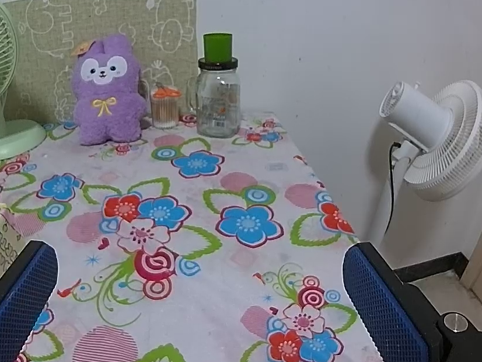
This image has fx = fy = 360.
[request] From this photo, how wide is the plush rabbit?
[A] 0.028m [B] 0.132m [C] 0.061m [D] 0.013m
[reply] B
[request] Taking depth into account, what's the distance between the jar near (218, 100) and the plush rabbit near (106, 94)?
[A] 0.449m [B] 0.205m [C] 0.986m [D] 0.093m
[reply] B
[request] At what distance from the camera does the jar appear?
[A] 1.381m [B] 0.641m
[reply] B
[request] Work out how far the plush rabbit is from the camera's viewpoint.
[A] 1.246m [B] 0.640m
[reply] B
